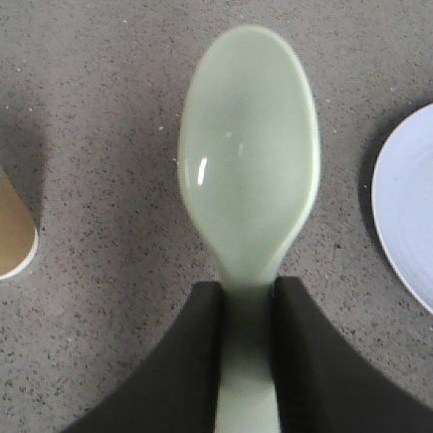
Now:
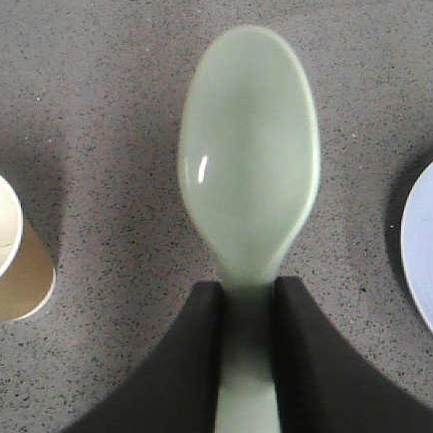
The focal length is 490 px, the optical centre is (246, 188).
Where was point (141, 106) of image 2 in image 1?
[120, 75]
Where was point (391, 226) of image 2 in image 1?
[364, 186]
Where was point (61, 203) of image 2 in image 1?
[42, 169]
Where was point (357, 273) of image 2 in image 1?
[332, 231]
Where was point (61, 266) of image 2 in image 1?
[43, 228]
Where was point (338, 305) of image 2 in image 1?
[314, 261]
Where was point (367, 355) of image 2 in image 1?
[342, 308]
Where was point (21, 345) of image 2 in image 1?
[5, 304]
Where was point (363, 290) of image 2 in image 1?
[338, 246]
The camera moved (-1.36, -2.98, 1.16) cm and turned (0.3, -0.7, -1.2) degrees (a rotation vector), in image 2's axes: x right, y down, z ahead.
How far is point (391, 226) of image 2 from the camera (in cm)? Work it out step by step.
In image 1: (364, 186)
Lens distortion: small
Without the rotation = (364, 186) rotated by (-0.3, 0.7, 1.2) degrees = (370, 191)
Shift in y = 191 - 226 = -35 px
Pixels from centre = 191 - 188 = 3 px
Depth = (focal length * move down - pixels from centre * move ahead) / shift = (490 * (-2.98) - 3 * 1.16) / (-35) = (-1460.2 - 3.48) / (-35) = -1463.68 / (-35) = 41.8 cm
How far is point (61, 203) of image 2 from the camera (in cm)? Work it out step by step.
In image 1: (42, 169)
Lens distortion: small
Without the rotation = (42, 169) rotated by (-0.3, 0.7, 1.2) degrees = (49, 167)
Shift in y = 167 - 203 = -36 px
Pixels from centre = 167 - 188 = -21 px
Depth = (focal length * move down - pixels from centre * move ahead) / shift = (490 * (-2.98) - (-21) * 1.16) / (-36) = (-1460.2 - (-24.36)) / (-36) = -1435.84 / (-36) = 39.9 cm
